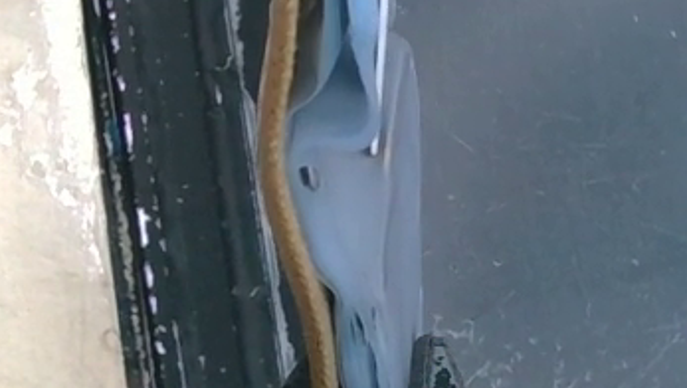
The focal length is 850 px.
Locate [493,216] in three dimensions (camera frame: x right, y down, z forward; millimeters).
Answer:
(93, 14, 515)

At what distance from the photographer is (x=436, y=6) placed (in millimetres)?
516

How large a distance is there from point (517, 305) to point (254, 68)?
0.699 ft

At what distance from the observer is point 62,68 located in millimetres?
409

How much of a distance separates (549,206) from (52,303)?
30.3 cm

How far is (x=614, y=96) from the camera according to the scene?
1.915ft

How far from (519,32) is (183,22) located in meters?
0.225

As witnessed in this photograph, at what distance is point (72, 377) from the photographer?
392 millimetres

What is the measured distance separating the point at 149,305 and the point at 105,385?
0.132 ft

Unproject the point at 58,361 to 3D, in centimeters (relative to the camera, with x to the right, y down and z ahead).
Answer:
(-12.5, 7.4, 39.0)

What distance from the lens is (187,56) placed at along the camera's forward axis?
43.4 cm

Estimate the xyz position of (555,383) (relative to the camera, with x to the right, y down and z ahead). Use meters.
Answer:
(0.134, 0.119, 0.521)

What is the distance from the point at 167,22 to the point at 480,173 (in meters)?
0.202

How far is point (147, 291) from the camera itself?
411mm

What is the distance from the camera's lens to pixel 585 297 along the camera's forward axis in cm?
54.4

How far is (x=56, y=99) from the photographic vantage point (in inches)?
15.96

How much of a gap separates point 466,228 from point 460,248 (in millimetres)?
13

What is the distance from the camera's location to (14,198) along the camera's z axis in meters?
0.391
